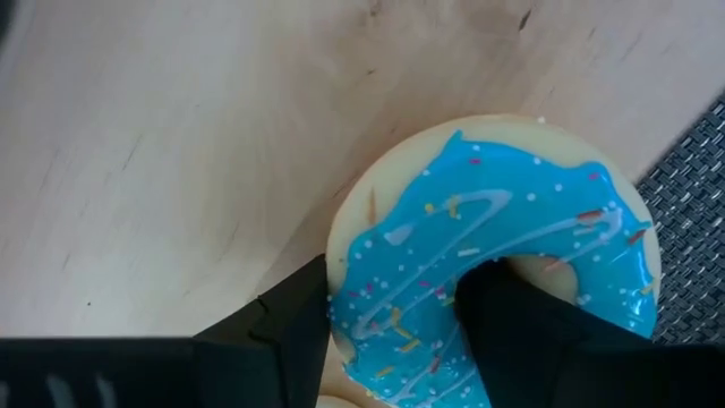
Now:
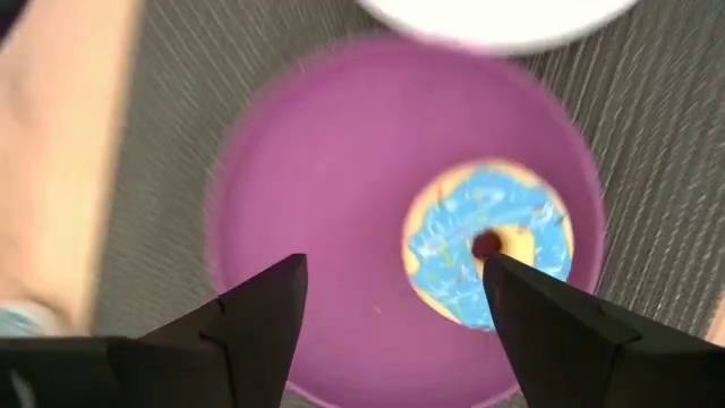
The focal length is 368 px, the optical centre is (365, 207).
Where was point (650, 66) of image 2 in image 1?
out of view
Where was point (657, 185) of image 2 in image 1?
out of view
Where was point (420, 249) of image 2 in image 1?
moved
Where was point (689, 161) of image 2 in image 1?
out of view
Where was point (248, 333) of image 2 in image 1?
on the gripper
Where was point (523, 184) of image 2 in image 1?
moved
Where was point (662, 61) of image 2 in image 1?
out of view
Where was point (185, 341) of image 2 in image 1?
on the gripper
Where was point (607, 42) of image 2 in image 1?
out of view
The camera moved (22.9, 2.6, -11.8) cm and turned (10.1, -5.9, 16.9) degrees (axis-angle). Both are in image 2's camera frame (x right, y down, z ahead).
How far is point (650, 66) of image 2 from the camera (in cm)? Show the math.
Match in image 1: out of view, so can't triangulate
Estimated depth: about 19.0 cm
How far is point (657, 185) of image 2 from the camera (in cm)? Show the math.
Match in image 1: out of view, so can't triangulate
Estimated depth: about 19.8 cm
